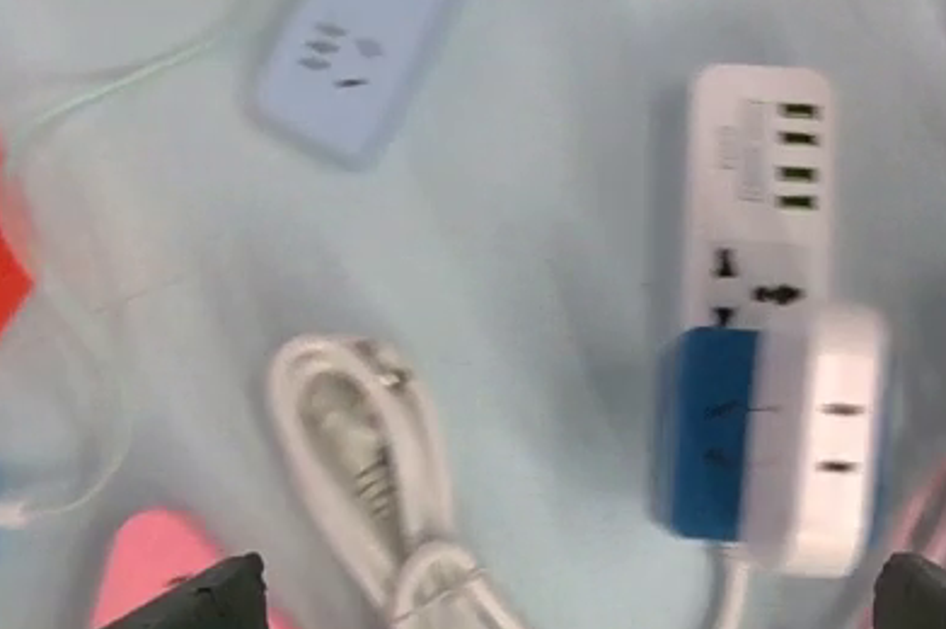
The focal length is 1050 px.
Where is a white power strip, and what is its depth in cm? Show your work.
Location: (763, 119)
Opposite edges: (688, 196), (833, 203)
Span in pixels = sqrt((833 - 688)^2 + (203 - 196)^2) = 145 px
Real span: about 4.9 cm
Distance from the camera = focal length * real span / span in pixels = 1050 * 4.9 / 145 = 35.5 cm
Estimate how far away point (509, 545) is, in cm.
37.8
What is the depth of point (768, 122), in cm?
35.2
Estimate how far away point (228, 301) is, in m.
0.38
